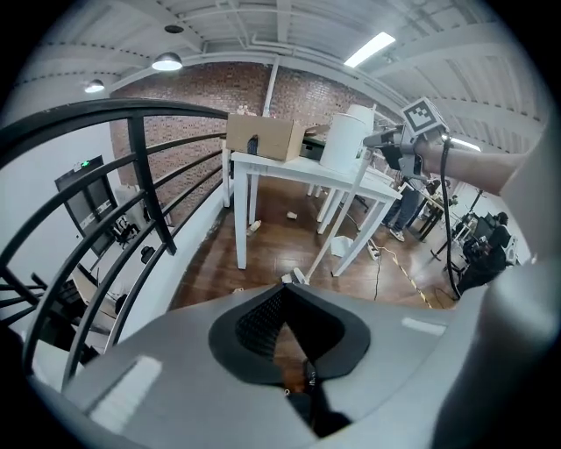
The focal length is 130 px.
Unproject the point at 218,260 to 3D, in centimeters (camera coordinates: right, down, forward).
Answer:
(-46.5, 29.2, 91.8)

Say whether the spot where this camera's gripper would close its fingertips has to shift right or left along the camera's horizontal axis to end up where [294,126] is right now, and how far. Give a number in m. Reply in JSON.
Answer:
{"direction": "right", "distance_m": 0.038}

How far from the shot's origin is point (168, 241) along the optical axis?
67.7 centimetres

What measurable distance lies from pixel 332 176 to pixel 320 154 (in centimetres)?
21.2

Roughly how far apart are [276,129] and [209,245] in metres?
0.975

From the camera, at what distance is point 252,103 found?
2346 millimetres

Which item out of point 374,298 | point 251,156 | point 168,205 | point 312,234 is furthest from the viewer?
point 312,234

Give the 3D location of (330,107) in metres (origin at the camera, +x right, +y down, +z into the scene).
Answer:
(1.160, -2.633, 2.389)

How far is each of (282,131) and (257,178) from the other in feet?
2.265

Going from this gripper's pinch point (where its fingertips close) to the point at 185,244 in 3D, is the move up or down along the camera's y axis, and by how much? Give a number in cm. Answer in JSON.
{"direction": "down", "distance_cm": 11.4}

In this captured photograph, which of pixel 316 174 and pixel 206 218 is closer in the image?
pixel 316 174

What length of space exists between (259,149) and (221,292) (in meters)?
0.821

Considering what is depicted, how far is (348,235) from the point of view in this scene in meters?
1.475

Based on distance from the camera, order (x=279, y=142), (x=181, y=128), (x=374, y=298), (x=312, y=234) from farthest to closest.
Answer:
(x=181, y=128), (x=312, y=234), (x=374, y=298), (x=279, y=142)

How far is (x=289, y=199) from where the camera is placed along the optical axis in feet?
6.226

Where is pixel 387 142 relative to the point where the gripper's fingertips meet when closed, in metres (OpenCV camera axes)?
(0.230, -0.229, 0.110)

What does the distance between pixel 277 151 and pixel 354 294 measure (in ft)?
3.613

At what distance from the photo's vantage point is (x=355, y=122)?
387 millimetres

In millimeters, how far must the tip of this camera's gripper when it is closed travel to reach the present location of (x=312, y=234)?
1302

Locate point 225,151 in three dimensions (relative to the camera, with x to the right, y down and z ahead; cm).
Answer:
(-50.5, -64.3, 108.3)

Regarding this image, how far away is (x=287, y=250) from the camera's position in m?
1.132

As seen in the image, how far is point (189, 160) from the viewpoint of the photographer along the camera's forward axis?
9.955ft

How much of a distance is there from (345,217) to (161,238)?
202.9 cm

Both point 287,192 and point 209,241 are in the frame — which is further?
point 287,192

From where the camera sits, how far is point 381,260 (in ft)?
4.025

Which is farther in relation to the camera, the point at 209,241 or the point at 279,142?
the point at 209,241

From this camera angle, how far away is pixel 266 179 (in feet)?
7.819
